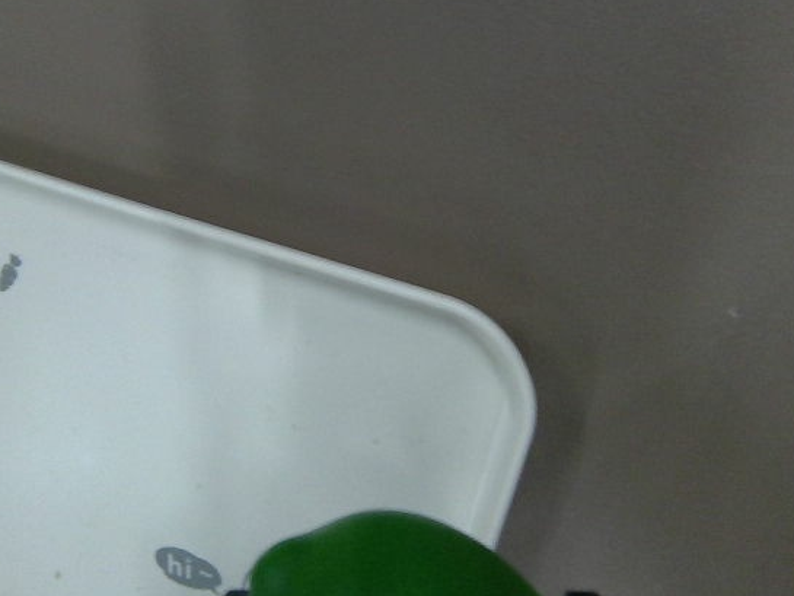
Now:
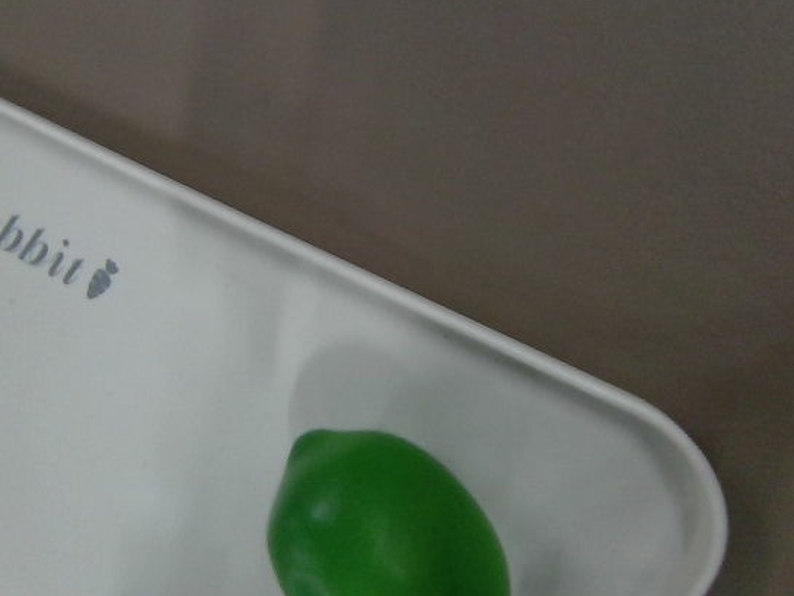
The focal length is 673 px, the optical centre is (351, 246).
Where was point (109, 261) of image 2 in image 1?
[12, 255]
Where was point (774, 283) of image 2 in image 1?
[542, 186]
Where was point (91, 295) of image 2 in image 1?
[2, 288]
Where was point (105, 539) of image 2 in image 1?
[52, 503]
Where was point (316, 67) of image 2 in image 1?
[156, 60]
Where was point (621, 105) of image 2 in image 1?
[401, 57]
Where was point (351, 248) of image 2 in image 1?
[211, 211]
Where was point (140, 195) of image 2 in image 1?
[28, 193]
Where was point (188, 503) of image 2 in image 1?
[116, 457]
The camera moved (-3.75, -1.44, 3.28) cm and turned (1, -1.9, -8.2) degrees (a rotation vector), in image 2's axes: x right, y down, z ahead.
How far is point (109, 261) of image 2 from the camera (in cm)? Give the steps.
In image 1: (12, 255)
Lens distortion: small
Without the rotation = (12, 255) rotated by (-1, 1.9, 8.2) degrees = (41, 220)
Parallax in x = 41 - 109 = -68 px
Pixels from centre = 41 - 351 = -310 px
Depth = (focal length × move right - pixels from centre × move ahead) / parallax = (673 × (-3.75) - (-310) × 3.28) / (-68) = (-2523.75 - (-1016.8)) / (-68) = -1506.95 / (-68) = 22.2 cm
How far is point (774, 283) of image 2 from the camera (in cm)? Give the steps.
In image 1: (542, 186)
Lens distortion: small
Without the rotation = (542, 186) rotated by (-1, 1.9, 8.2) degrees = (572, 227)
Parallax in x = 572 - 774 = -202 px
Pixels from centre = 572 - 351 = 221 px
Depth = (focal length × move right - pixels from centre × move ahead) / parallax = (673 × (-3.75) - 221 × 3.28) / (-202) = (-2523.75 - 724.88) / (-202) = -3248.63 / (-202) = 16.1 cm
